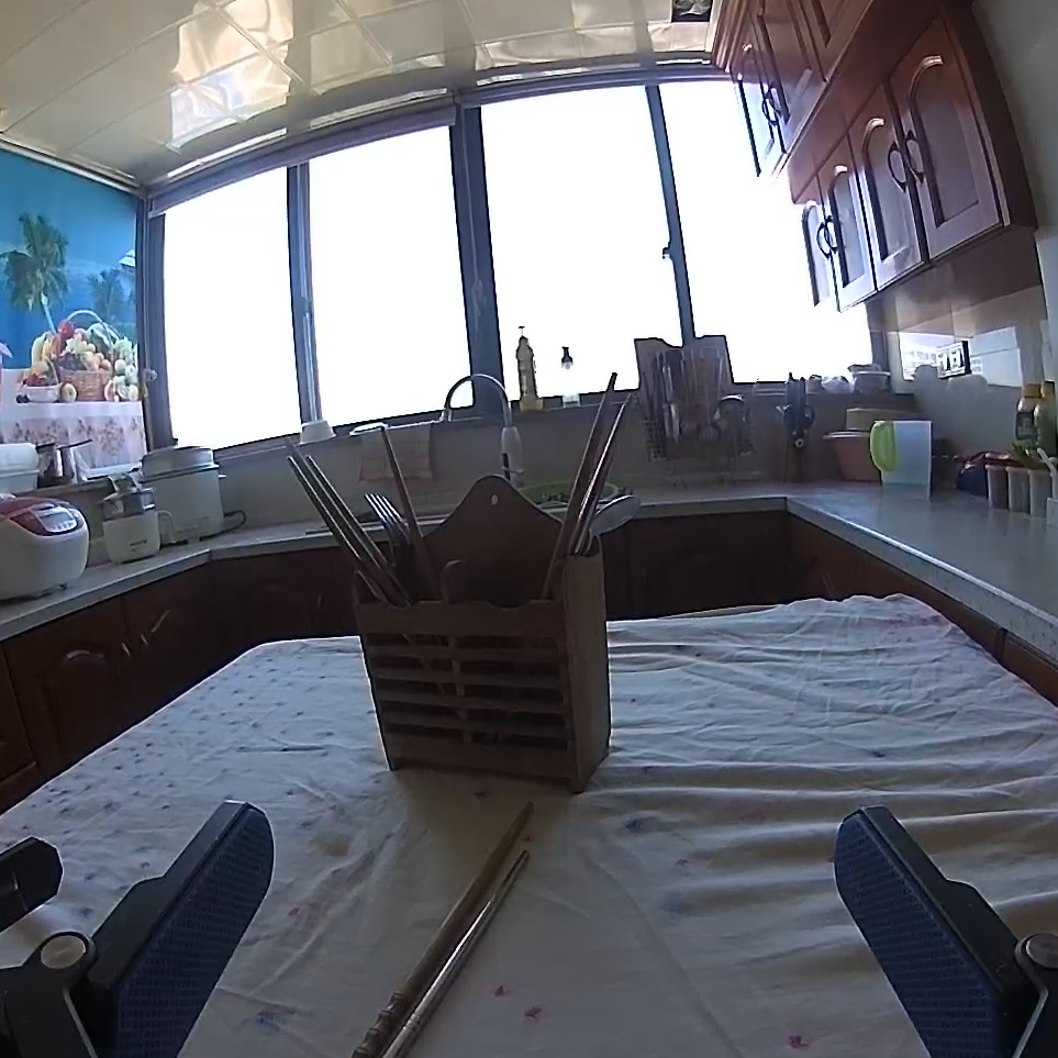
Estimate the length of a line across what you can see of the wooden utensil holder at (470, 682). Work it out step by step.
Physical span ≈ 15.2 cm
Edge pixels: (376, 706), (606, 667)
Span in pixels = √((606 − 376)² + (706 − 667)²) = 233 px
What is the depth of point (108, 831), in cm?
35.6
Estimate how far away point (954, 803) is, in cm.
30.8
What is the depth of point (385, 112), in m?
1.883
